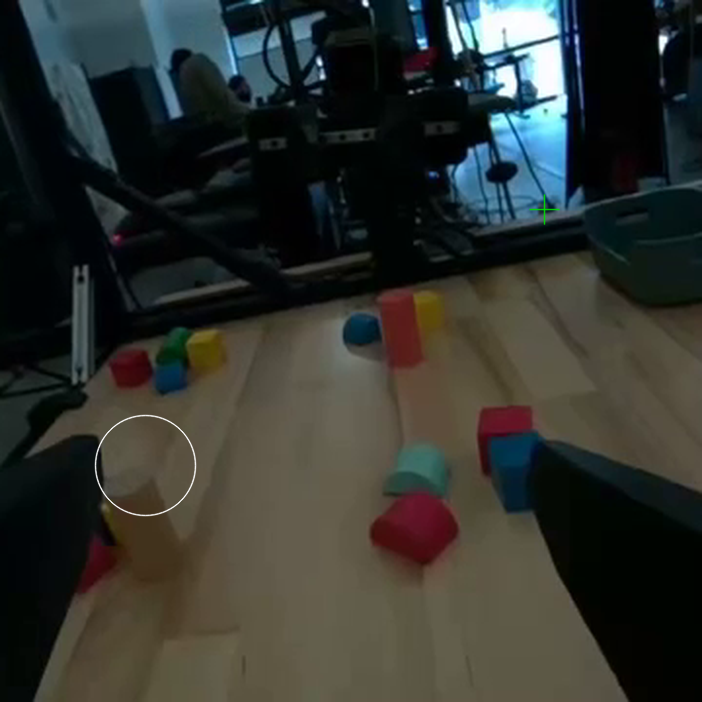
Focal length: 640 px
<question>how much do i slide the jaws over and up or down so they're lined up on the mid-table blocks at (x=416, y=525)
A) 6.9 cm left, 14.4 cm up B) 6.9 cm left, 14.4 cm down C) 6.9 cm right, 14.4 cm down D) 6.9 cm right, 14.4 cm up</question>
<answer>C</answer>
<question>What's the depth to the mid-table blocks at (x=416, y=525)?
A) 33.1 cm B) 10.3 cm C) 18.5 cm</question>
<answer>A</answer>
